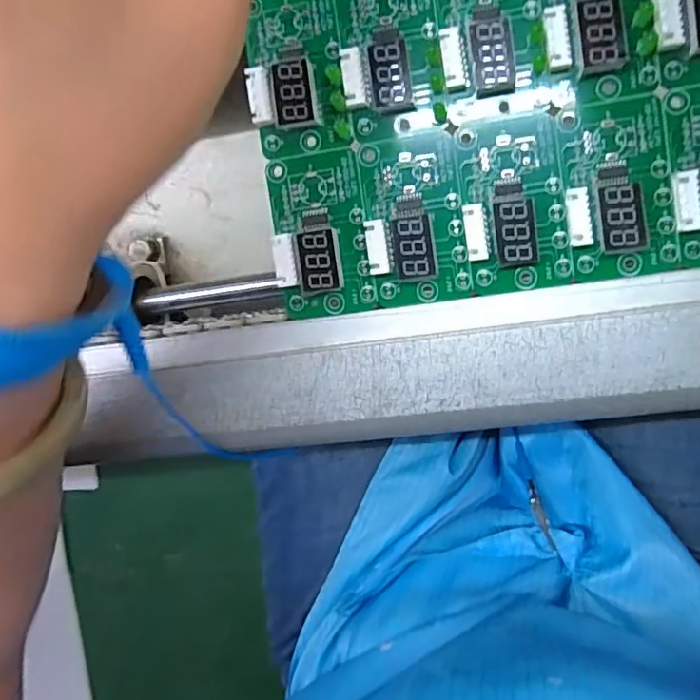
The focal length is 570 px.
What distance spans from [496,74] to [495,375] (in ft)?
0.348

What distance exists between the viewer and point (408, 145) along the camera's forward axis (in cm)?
20.6

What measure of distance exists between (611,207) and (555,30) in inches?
2.53

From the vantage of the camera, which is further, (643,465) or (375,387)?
(643,465)

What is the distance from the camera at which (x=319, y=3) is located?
0.667ft

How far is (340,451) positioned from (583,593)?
0.173m

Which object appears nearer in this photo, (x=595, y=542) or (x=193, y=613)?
(x=595, y=542)

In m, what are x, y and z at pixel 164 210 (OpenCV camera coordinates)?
(-0.111, -0.086, 0.349)

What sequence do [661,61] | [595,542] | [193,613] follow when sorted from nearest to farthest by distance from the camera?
[661,61], [595,542], [193,613]

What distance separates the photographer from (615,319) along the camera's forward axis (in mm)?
188

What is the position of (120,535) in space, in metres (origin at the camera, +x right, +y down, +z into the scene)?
(-0.455, 0.367, 1.235)

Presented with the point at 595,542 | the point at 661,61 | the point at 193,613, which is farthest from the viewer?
the point at 193,613

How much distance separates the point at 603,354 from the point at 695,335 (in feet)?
0.101

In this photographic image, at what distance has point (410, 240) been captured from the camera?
0.668 ft

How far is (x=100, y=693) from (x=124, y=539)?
1.182ft

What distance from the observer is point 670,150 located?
0.184 meters

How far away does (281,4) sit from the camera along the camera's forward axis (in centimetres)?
20.7

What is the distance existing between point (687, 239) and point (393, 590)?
10.71 inches

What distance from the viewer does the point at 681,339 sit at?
18.4cm

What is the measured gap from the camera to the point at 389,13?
0.198m

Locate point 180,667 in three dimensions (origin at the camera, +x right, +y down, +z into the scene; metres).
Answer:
(-0.328, 0.621, 1.229)

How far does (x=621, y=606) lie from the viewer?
1.047 ft
